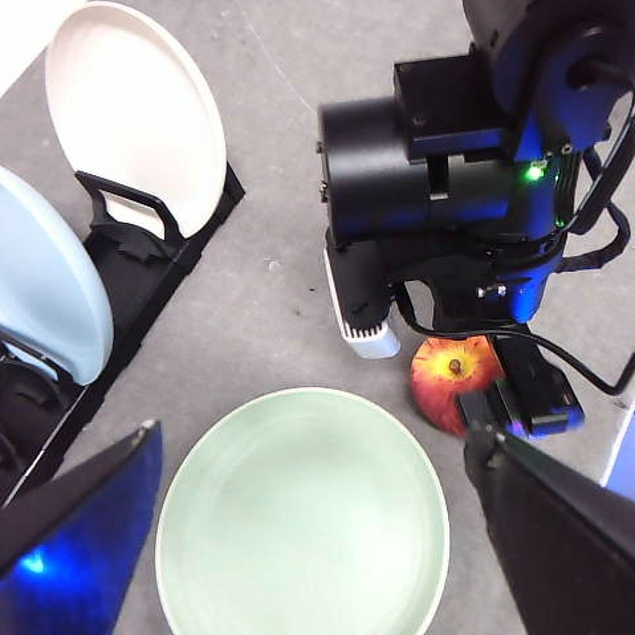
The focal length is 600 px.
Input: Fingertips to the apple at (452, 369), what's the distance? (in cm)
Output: The fingertips are 26.4 centimeters from the apple at (452, 369).
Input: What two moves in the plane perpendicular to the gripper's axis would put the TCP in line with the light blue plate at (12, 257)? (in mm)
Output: The sideways and vertical offset from the gripper's axis to the light blue plate at (12, 257) is 248 millimeters left and 55 millimeters down.
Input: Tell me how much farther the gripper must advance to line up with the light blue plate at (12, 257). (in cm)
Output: 36.5 centimeters or so.
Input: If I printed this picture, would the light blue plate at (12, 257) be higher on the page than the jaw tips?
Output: Yes.
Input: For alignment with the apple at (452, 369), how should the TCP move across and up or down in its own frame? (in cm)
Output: The sideways and vertical offset from the gripper's axis to the apple at (452, 369) is 8.7 centimeters right and 9.2 centimeters down.
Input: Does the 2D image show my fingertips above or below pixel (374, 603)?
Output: The fingertips appear above pixel (374, 603) in the 2D image.
